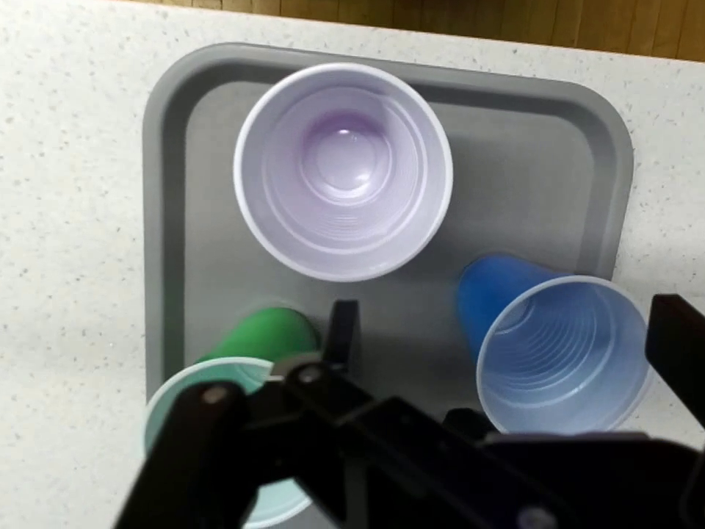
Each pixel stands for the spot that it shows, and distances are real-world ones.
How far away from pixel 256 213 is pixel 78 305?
19.6 cm

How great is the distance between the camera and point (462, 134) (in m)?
0.341

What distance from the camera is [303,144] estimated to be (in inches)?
13.06

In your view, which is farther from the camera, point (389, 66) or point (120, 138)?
point (120, 138)

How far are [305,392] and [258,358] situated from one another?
5.87 inches

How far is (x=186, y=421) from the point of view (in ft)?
0.331

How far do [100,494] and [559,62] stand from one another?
0.437 m

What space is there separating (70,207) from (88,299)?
61 millimetres

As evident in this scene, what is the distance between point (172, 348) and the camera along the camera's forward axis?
1.207 feet

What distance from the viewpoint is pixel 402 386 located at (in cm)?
38.7

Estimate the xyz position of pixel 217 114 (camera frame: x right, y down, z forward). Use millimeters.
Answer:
(-82, -91, 336)

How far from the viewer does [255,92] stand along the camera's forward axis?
0.333 meters

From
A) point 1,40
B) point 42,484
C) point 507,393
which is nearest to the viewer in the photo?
point 507,393

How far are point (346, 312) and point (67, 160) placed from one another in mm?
271

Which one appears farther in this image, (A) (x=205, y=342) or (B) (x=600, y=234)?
(A) (x=205, y=342)

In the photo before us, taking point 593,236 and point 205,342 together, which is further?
point 205,342

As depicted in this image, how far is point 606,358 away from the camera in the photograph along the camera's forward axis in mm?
286

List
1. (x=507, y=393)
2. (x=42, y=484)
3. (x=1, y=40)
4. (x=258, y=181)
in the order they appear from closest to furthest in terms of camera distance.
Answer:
(x=258, y=181), (x=507, y=393), (x=1, y=40), (x=42, y=484)

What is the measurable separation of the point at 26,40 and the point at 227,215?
14.8 cm

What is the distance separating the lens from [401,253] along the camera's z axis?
9.46 inches

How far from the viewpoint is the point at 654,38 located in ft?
3.721

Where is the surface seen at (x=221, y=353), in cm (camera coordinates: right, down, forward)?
(-6.7, 4.6, 28.7)

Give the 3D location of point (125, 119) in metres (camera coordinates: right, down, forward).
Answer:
(-0.137, -0.088, 0.339)
